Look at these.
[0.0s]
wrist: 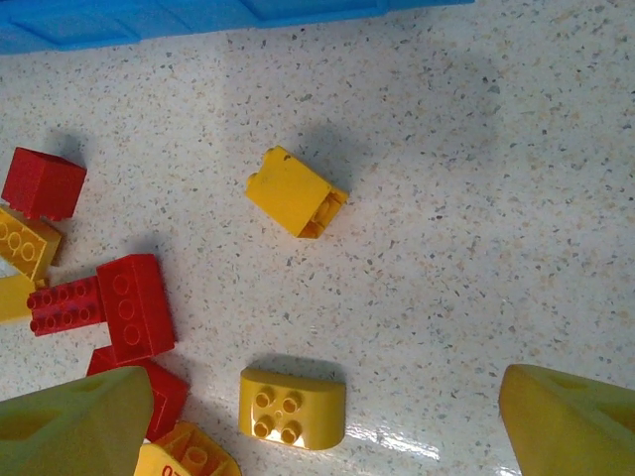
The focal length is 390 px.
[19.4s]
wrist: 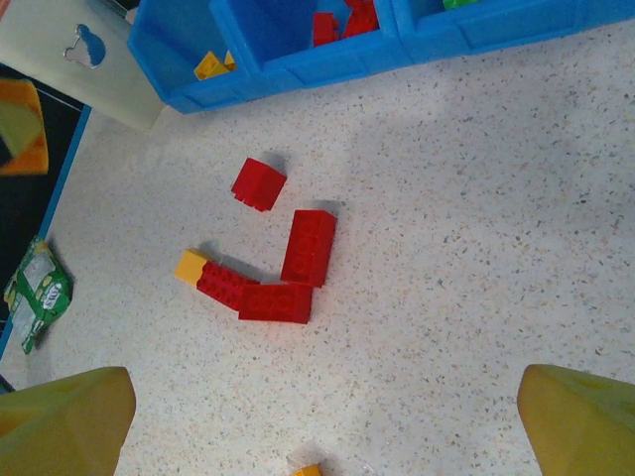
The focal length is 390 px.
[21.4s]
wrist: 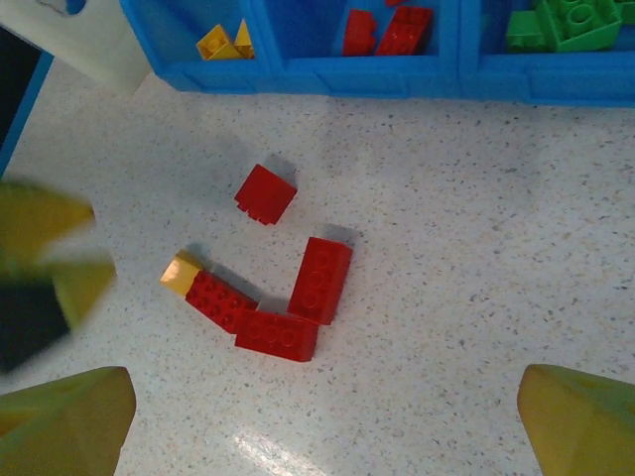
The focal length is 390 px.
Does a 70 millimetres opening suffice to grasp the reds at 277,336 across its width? Yes.
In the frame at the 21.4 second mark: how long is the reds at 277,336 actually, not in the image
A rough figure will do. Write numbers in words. Sixty-eight millimetres.
